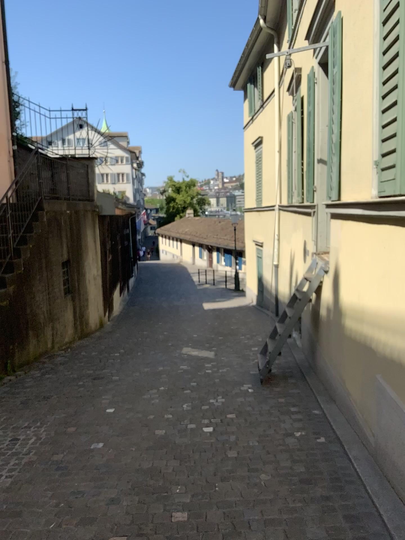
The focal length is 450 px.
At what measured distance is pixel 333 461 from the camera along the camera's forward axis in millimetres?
3148

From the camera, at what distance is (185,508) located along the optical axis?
2.65 metres

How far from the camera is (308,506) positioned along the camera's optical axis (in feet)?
8.53

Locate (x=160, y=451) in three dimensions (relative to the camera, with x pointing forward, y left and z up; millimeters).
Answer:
(3469, 329, -1398)

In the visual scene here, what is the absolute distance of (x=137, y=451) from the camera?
3.49 metres

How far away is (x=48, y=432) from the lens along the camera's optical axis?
3.98 metres

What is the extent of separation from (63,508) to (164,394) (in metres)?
2.27

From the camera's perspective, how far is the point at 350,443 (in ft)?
11.0

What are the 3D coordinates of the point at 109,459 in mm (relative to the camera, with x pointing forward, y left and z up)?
(3363, 694, -1418)

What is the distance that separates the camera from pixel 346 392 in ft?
12.4

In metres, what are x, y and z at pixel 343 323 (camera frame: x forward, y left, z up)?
(3.92, -1.21, -0.47)

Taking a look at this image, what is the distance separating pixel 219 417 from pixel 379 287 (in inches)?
79.8

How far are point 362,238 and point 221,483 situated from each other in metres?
1.94

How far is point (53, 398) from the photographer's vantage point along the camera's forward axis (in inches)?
197

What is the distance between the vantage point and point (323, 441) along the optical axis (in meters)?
3.51
